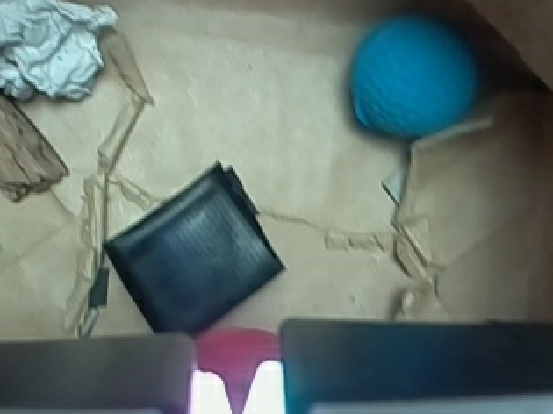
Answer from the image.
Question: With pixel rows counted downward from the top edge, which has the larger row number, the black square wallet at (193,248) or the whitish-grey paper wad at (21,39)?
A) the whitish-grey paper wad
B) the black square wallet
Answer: B

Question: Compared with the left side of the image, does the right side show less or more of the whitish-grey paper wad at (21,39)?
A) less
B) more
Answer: A

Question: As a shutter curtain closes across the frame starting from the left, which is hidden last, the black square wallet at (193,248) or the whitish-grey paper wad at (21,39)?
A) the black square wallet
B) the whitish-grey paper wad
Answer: A

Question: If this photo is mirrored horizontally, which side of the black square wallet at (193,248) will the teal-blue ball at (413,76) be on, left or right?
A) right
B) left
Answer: B

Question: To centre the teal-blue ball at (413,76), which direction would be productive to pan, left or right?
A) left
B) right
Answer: B

